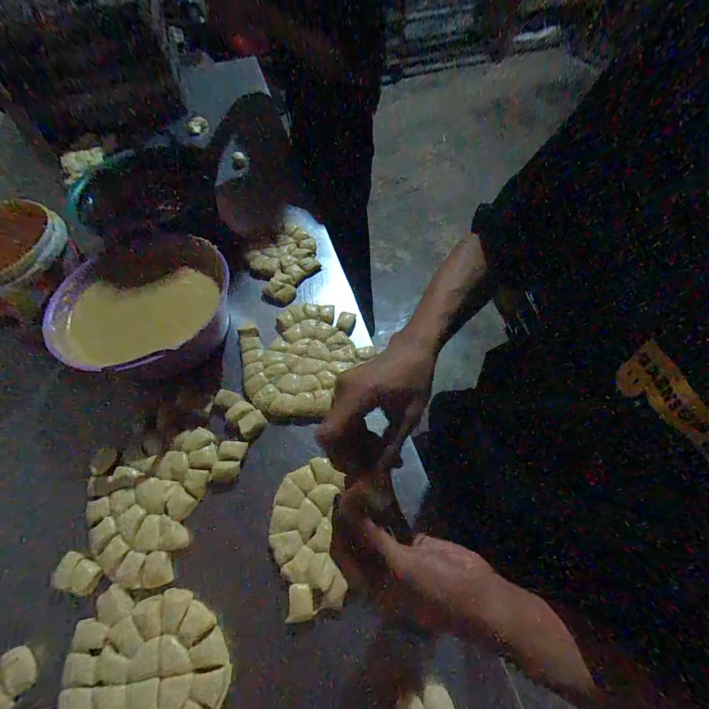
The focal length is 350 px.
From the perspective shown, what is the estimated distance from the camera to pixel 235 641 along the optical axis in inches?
16.20

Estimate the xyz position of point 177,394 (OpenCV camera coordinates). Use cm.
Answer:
(-28.9, 6.6, 56.5)

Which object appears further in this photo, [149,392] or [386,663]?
[149,392]

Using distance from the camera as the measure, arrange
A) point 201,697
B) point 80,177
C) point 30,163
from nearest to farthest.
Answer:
1. point 201,697
2. point 30,163
3. point 80,177

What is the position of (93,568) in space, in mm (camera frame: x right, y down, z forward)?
(-339, 277, 451)

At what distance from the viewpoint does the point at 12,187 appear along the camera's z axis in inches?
20.55

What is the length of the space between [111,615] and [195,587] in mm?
101

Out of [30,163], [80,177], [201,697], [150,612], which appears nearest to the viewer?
[201,697]

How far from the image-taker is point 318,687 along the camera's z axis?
0.393 metres

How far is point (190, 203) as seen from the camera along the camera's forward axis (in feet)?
2.155

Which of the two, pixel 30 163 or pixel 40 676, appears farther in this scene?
pixel 30 163

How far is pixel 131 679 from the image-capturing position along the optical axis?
1.285 feet

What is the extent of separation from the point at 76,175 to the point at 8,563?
1.820 feet

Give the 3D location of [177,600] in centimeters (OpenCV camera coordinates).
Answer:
(-22.0, 30.5, 43.1)

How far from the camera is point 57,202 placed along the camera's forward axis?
552mm

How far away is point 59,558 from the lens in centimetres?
45.7

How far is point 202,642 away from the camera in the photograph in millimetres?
409

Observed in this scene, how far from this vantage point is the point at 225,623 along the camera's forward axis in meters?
0.418

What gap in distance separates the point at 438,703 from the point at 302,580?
0.195 m

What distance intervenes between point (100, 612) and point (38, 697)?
88 mm

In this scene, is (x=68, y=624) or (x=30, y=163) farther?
(x=30, y=163)

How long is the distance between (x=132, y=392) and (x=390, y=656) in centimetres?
50.4

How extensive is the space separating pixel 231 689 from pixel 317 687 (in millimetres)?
96
